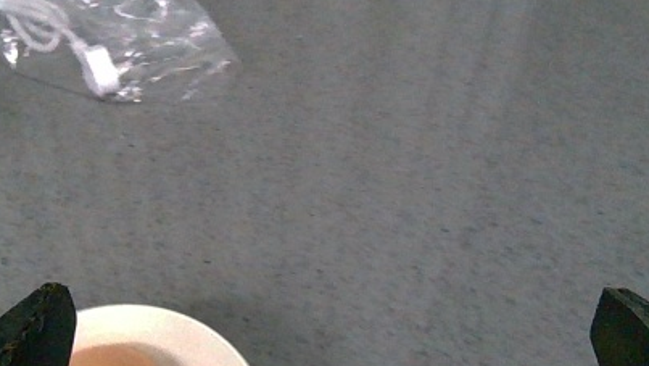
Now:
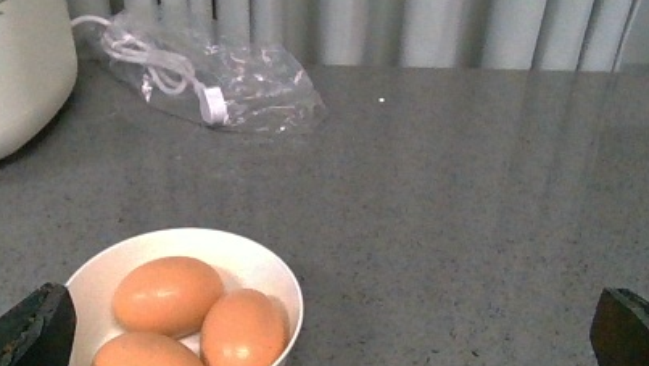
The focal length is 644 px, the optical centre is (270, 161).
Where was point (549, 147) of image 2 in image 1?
[492, 88]
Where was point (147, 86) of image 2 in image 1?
[9, 42]
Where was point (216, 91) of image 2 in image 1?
[101, 52]
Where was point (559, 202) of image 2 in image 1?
[514, 166]
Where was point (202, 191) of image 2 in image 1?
[103, 199]
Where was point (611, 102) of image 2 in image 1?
[545, 18]
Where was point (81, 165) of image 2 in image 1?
out of view
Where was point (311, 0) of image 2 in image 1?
out of view
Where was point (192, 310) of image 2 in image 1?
out of view
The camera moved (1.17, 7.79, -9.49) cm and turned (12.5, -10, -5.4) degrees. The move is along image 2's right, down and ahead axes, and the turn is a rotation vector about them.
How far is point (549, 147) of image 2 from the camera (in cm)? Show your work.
Match in image 1: (492, 88)
Lens distortion: small
Corrected for the turn = (492, 88) rotated by (-12.5, 10, 5.4) degrees = (628, 258)
Disparity in y = 258 - 147 = 111 px
Pixels from centre = 258 - 161 = 97 px
Depth = (focal length * move down - pixels from centre * move ahead) / disparity = (644 * 7.79 - 97 * (-9.49)) / 111 = (5016.76 - (-920.53)) / 111 = 5937.29 / 111 = 53.5 cm
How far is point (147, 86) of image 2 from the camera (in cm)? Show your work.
Match in image 1: (9, 42)
Lens distortion: small
Corrected for the turn = (9, 42) rotated by (-12.5, 10, 5.4) degrees = (141, 169)
Disparity in y = 169 - 86 = 83 px
Pixels from centre = 169 - 161 = 8 px
Depth = (focal length * move down - pixels from centre * move ahead) / disparity = (644 * 7.79 - 8 * (-9.49)) / 83 = (5016.76 - (-75.92)) / 83 = 5092.68 / 83 = 61.4 cm
